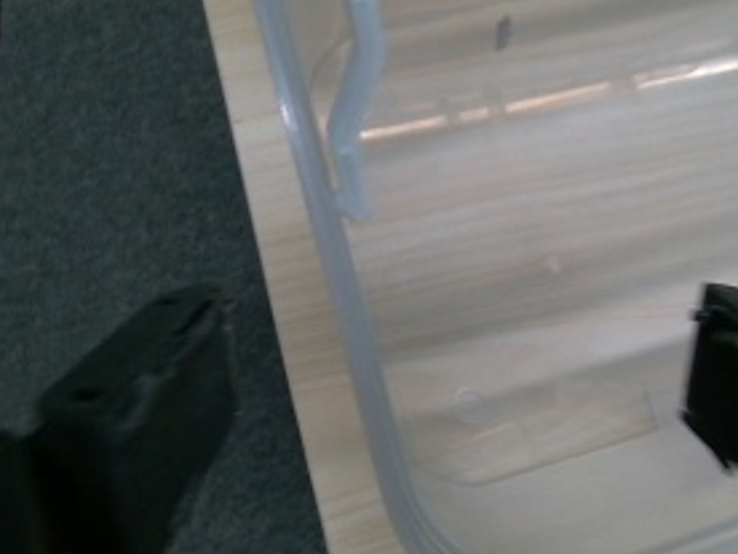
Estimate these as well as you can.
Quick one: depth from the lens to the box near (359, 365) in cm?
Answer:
Estimated at 20.8 centimeters.
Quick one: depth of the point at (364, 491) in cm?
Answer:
Estimated at 20.1 centimeters.
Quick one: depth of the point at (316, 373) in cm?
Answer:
Estimated at 20.9 centimeters.
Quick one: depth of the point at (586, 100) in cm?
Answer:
Estimated at 22.4 centimeters.
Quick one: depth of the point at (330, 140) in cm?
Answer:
Estimated at 22.2 centimeters.
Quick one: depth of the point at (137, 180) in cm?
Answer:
Estimated at 90.9 centimeters.
